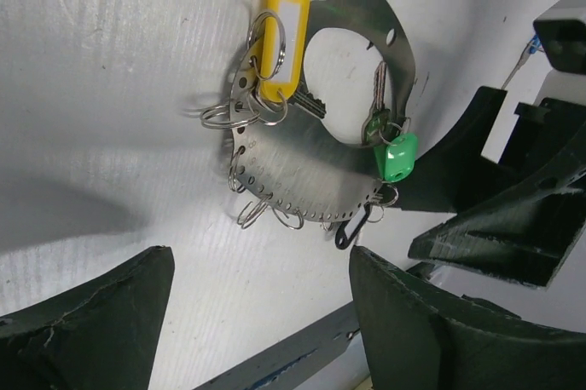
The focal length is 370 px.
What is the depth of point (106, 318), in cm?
8.9
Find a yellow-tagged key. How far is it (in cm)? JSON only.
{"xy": [286, 81], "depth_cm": 16.2}
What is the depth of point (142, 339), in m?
0.115
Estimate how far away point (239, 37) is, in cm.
13.9
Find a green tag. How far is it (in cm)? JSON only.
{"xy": [394, 157], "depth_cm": 25.0}
